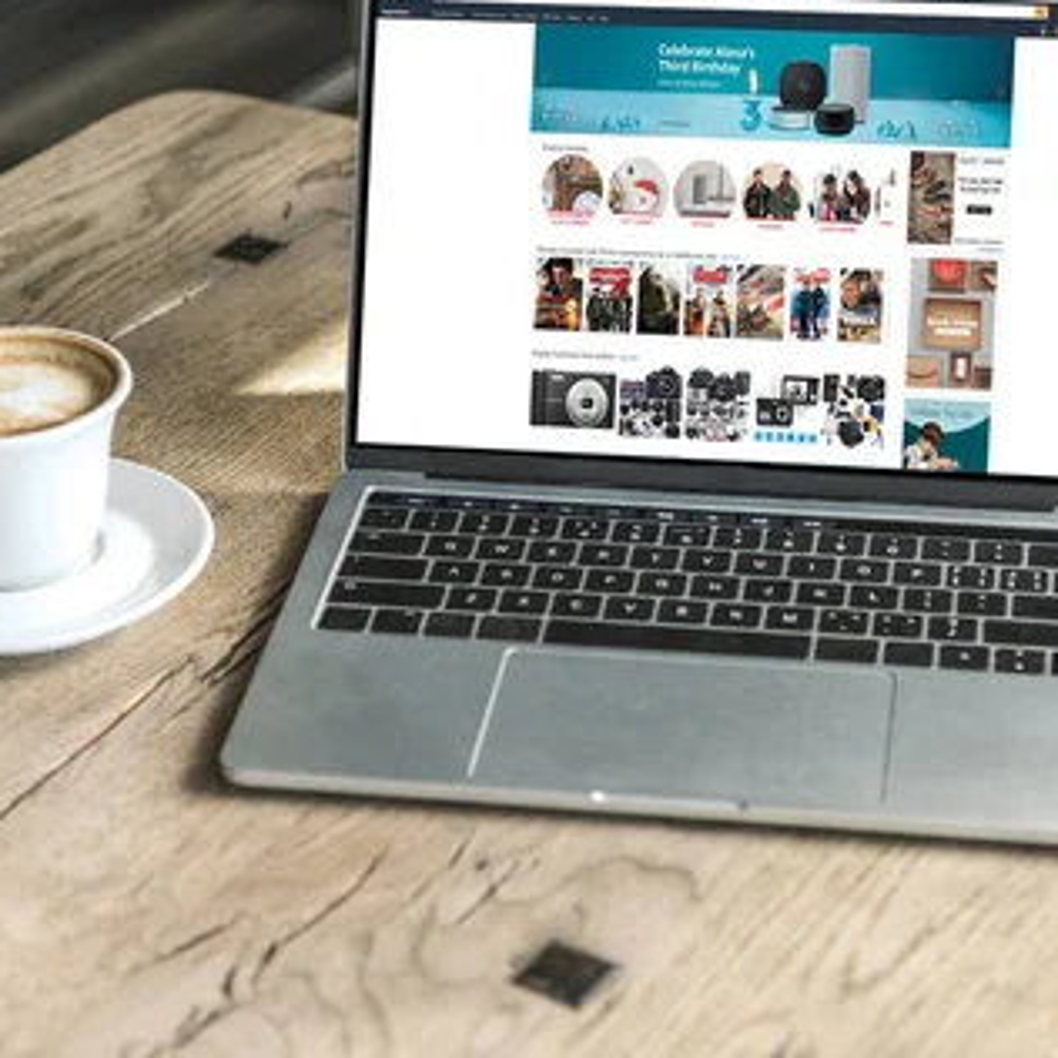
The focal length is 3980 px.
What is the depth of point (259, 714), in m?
1.357
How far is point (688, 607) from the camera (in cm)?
141.4
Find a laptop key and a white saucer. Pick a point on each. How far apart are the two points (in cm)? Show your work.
Laptop key: pixel (674, 641), depth: about 139.7 cm
White saucer: pixel (31, 617), depth: about 140.7 cm
Offset across the image: about 22.7 cm
Depth offset = 140.7 - 139.7 = 1.0 cm
Distance = sqrt(offset across the image^2 + depth offset^2) = sqrt(22.7^2 + 1.0^2) = 22.7 cm
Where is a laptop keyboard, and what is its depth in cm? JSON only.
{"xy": [728, 587], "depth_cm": 142.5}
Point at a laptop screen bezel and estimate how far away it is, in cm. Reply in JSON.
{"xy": [768, 470], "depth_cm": 147.8}
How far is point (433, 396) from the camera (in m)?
1.494
